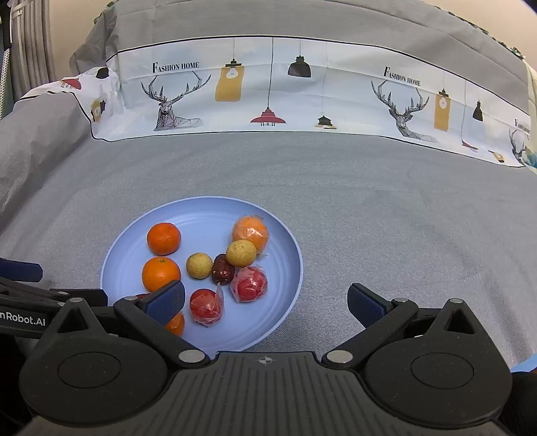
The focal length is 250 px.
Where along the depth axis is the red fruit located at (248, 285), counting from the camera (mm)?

Roughly 211 mm.

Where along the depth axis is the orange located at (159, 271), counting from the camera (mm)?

Roughly 207 mm.

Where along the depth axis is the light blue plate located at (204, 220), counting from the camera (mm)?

Roughly 295 mm.

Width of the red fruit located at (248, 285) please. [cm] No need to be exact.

Roughly 3 cm.

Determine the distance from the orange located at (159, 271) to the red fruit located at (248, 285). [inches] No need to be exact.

Roughly 3 in.

